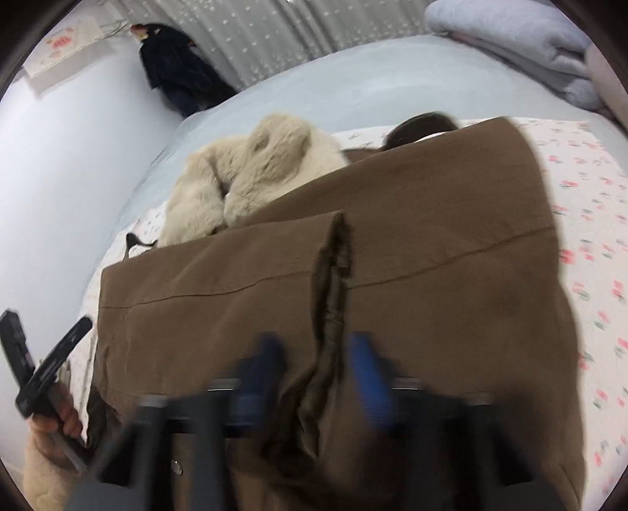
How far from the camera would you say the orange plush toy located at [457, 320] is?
Not in frame.

Is the surface at [245, 202] further away from the camera than the surface at [521, 245]?
Yes.

Where in the image do you see a coat, and how far from the camera (in millimeters)?
[327, 314], 123mm

Give a pixel on the fur collar, and its distance along the optical axis in millimeters.
[255, 181], 204mm

